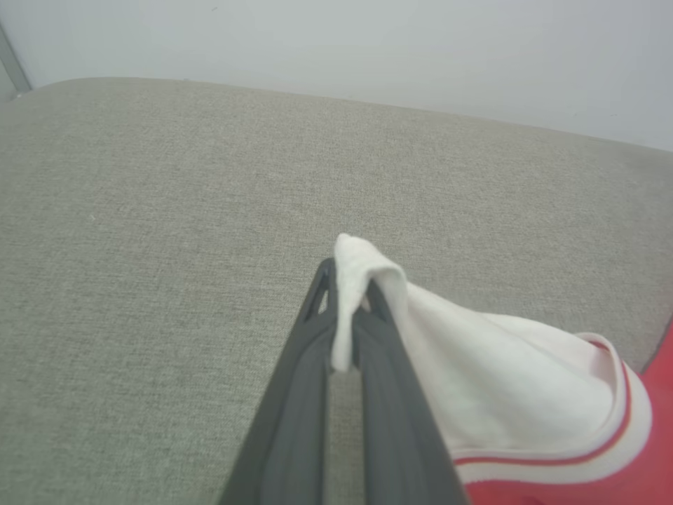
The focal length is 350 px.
Please report the distance between the lens and pixel (447, 198).
A. 0.180 m B. 0.281 m C. 0.115 m D. 0.438 m
B.
how far away is pixel (500, 116) from pixel (447, 198)
A. 2.619 m B. 0.412 m C. 1.414 m D. 0.763 m
B.
I'd like the distance from the camera to pixel (518, 99).
A. 2.367 m B. 0.904 m C. 1.462 m D. 0.558 m
D.
